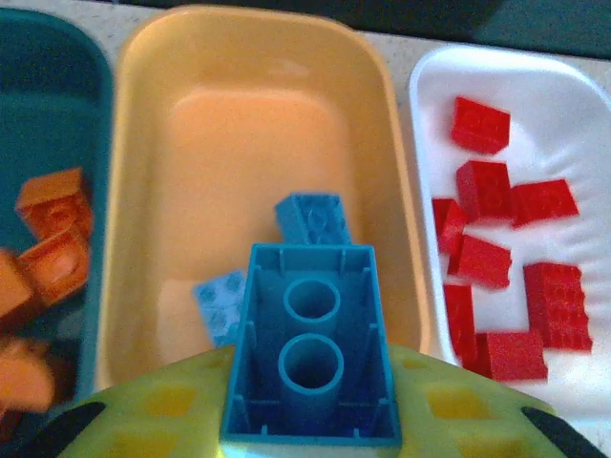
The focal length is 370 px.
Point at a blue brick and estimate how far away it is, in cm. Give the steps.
Pixel: (310, 218)
Edge pixels: (276, 218), (345, 218)
Size in the image = 345 - 276 = 69 px
Actual size ≈ 4.2 cm
Depth = focal length · actual size / size in the image = 370 · 4.2 / 69 = 22.5 cm
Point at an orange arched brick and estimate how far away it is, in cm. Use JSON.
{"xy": [22, 305], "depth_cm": 18.9}
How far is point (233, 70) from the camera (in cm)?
25.6
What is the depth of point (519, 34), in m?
0.351
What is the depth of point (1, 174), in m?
0.234
